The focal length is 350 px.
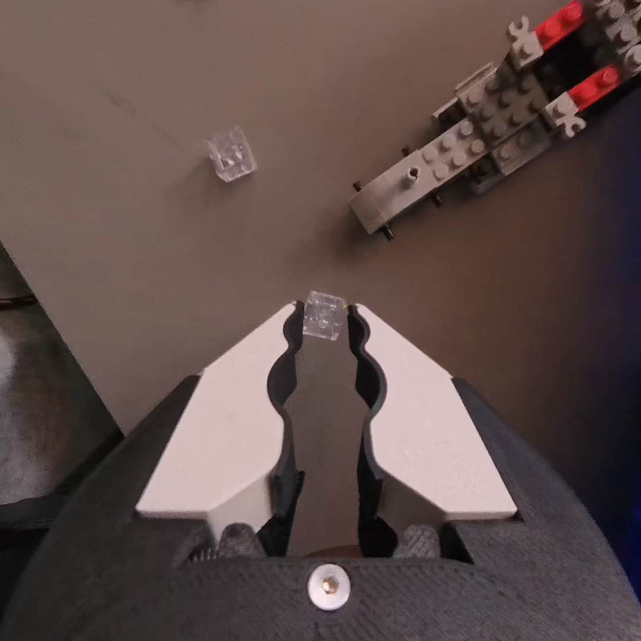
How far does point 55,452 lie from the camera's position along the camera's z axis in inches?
8.31

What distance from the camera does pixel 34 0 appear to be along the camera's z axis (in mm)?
174

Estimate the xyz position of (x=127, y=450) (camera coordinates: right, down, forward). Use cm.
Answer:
(-4.0, 2.8, 7.4)

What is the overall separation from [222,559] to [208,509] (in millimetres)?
12

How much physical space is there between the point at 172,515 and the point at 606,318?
0.598ft

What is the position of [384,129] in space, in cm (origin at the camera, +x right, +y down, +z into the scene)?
(2.8, -8.2, 16.0)

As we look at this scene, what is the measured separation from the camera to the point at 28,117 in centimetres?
17.8

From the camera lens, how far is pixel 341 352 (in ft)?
0.55

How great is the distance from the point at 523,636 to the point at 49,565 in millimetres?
70

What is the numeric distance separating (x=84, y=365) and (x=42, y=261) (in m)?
0.06

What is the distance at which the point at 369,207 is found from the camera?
0.15 m

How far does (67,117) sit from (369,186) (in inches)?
5.77

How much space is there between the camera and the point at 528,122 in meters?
0.14

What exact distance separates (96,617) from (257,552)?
0.02 metres

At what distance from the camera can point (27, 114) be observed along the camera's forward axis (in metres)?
0.18

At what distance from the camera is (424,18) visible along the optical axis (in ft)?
0.51

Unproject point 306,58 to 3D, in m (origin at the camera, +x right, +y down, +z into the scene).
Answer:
(-0.006, -0.112, 0.162)

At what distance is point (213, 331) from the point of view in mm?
174
